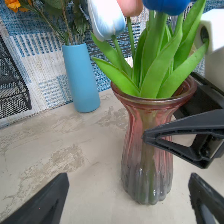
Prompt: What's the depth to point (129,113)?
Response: 15.7 centimeters

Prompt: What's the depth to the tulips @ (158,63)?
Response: 11.2 centimeters

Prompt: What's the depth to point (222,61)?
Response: 11.3 centimeters

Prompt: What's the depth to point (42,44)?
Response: 47.2 centimeters

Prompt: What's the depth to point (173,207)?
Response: 22.4 centimeters

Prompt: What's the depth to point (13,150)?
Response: 39.2 centimeters

